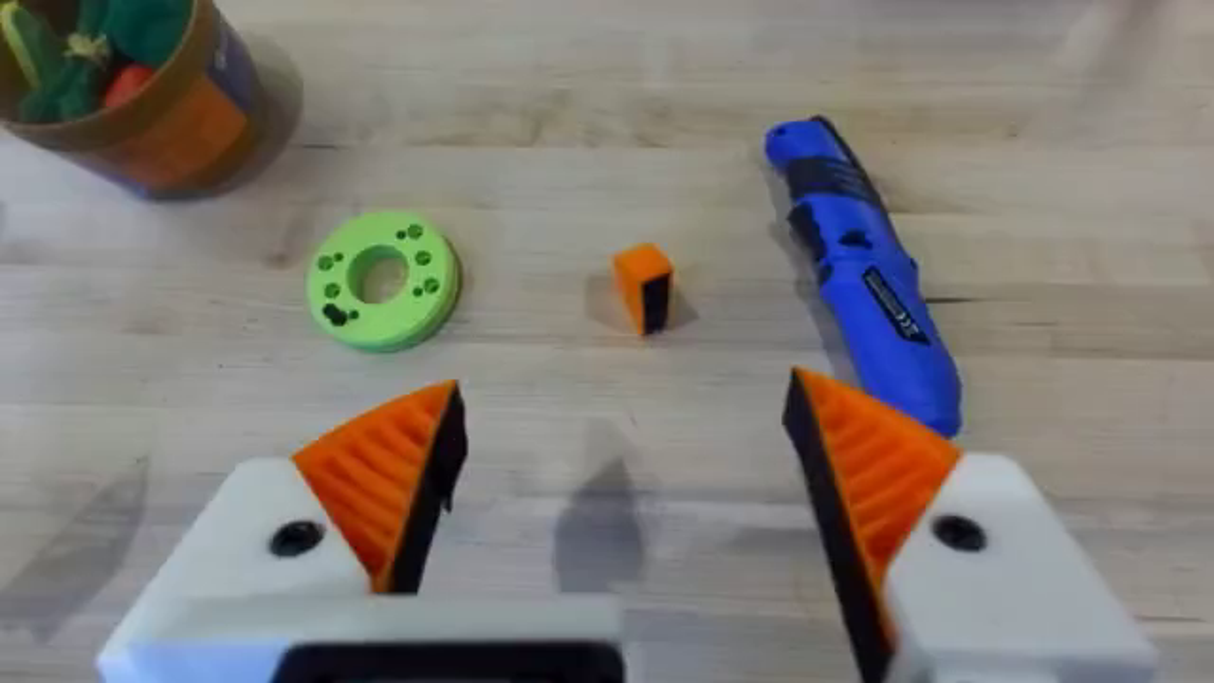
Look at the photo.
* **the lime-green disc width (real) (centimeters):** 9.2
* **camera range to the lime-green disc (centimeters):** 41.0
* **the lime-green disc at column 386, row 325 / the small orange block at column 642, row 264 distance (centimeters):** 16.4
